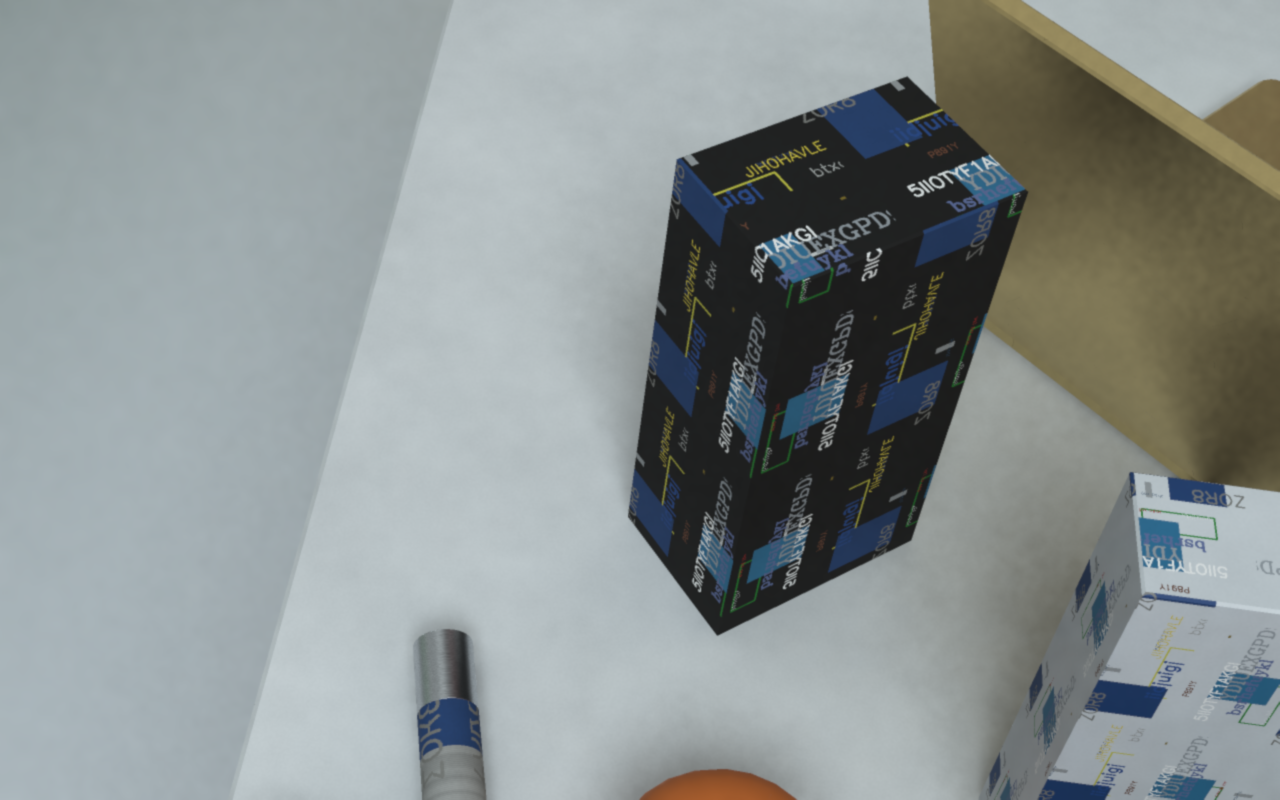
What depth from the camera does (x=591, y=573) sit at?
67.8 centimetres

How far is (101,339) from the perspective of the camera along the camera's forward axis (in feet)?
5.045

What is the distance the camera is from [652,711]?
0.642 meters

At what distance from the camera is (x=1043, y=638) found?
0.677 metres

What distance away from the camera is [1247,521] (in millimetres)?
485

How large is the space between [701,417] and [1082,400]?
216 mm

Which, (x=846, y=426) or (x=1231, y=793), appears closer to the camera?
(x=1231, y=793)

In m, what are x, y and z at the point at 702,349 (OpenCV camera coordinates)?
(0.020, -0.016, 0.591)

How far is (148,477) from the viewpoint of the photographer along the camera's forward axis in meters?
1.448

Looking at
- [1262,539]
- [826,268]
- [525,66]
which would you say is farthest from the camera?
[525,66]

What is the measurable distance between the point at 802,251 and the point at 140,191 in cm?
123.6

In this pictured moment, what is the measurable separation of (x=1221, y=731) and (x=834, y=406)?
6.18 inches

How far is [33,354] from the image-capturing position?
152.0cm

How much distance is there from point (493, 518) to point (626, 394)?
83 mm

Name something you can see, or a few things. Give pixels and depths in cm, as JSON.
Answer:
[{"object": "box", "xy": [813, 343], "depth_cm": 55.6}]

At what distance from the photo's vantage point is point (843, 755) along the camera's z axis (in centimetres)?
63.7

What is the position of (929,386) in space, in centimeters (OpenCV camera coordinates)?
(9.8, -0.5, 61.9)

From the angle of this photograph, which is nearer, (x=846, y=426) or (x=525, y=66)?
(x=846, y=426)
